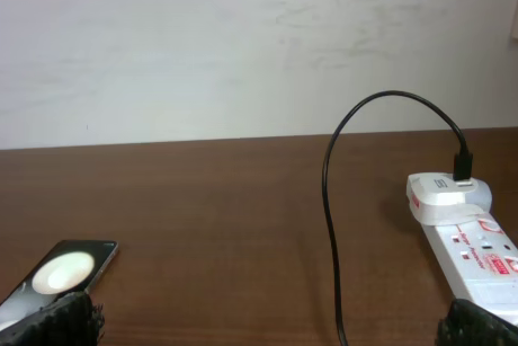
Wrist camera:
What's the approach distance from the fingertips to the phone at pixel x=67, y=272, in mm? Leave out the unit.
214
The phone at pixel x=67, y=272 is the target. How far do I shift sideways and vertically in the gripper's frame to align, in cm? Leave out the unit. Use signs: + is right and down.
-20, 16
